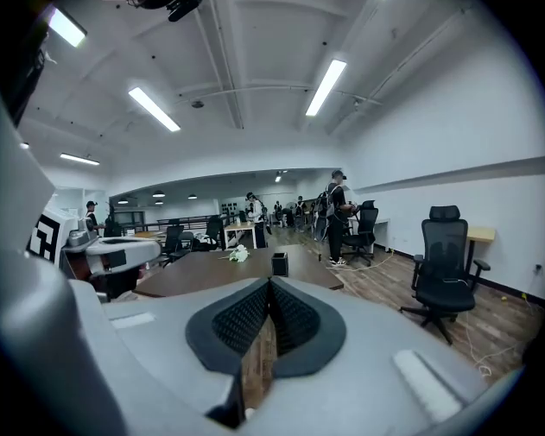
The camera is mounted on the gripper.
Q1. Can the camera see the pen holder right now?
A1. yes

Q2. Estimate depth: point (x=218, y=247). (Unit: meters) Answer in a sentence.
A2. Point (x=218, y=247) lies at roughly 3.4 meters from the camera.

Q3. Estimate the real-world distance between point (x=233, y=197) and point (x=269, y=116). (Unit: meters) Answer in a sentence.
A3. The actual distance between point (x=233, y=197) and point (x=269, y=116) is close to 3.3 meters.

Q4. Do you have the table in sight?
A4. yes

